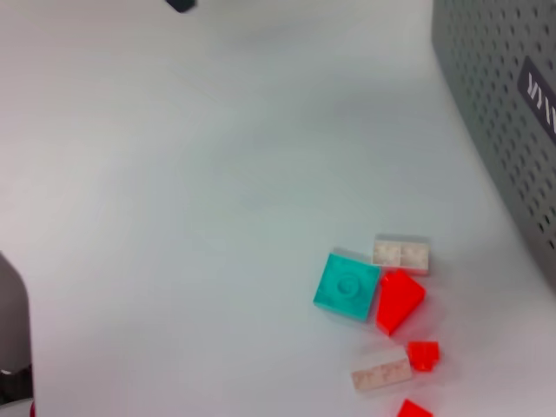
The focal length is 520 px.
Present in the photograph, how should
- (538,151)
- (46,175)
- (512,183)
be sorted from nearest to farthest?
1. (538,151)
2. (512,183)
3. (46,175)

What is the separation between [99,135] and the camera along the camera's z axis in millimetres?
387

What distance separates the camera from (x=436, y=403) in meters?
0.273

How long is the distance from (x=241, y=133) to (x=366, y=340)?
16.4cm

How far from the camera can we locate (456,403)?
0.891ft

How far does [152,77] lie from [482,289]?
277 millimetres

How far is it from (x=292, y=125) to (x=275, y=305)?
126 millimetres

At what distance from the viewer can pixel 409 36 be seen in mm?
376

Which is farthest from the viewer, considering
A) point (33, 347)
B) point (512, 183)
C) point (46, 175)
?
point (46, 175)

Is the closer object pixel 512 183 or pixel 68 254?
pixel 512 183

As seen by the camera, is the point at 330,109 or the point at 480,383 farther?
the point at 330,109

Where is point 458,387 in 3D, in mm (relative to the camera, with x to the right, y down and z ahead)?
(90, 91, 275)

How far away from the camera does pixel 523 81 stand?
230 millimetres

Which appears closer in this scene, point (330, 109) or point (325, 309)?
point (325, 309)

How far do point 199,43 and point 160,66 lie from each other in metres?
0.035

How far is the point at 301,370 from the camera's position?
29.1 centimetres

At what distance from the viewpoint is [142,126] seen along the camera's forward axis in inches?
15.11

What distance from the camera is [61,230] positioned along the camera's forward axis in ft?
1.175

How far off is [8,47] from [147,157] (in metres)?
0.182

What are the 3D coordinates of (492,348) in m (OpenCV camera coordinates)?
(0.110, 0.072, 0.280)

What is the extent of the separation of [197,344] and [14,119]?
23.9 cm

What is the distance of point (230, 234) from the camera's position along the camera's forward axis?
33.4 centimetres

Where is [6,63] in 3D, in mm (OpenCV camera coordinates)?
(-227, -122, 436)
